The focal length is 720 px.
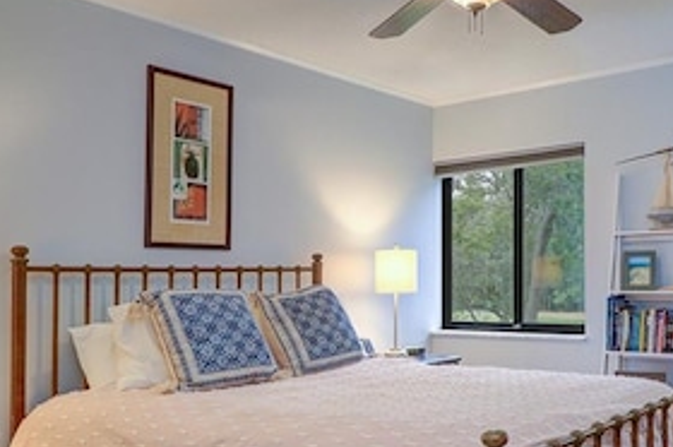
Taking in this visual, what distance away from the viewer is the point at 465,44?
3.93 meters

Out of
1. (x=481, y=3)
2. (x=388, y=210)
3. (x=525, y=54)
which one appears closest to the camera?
(x=481, y=3)

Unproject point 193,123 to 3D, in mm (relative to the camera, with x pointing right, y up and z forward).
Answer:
(-679, 489, 3870)

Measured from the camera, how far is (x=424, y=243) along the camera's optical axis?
202 inches

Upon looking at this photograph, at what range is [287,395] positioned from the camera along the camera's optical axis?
272 cm

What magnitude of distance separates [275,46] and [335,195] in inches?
37.0

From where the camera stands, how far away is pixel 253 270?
404 centimetres

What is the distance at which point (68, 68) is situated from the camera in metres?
3.47

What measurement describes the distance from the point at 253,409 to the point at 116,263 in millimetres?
1366

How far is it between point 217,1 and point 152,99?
0.57m

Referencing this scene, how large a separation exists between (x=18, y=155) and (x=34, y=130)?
5.0 inches

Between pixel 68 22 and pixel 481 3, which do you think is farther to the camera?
pixel 68 22

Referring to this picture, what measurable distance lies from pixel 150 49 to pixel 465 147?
7.32 feet

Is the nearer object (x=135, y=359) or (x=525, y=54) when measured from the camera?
(x=135, y=359)

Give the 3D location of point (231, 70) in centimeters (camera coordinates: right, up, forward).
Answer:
(-52, 80, 408)

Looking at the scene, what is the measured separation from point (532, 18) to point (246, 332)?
1747 mm

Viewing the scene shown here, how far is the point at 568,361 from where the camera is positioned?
4.39 meters

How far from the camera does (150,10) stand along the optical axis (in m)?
3.71

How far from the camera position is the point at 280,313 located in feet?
11.4

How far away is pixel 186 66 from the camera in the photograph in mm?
3885

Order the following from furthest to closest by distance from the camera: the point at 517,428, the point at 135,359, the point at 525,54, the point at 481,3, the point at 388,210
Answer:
the point at 388,210
the point at 525,54
the point at 135,359
the point at 481,3
the point at 517,428

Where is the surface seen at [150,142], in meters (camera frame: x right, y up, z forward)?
(-0.85, 0.37, 3.70)

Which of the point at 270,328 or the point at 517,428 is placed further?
the point at 270,328
